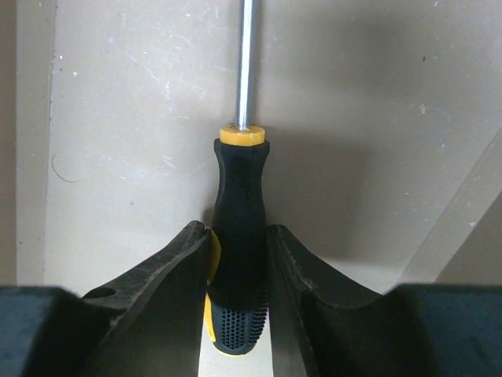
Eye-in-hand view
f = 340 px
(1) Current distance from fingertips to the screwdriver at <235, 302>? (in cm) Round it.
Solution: Approximately 3 cm
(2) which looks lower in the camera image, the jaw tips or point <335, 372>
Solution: Point <335, 372>
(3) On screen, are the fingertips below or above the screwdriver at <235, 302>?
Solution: Above
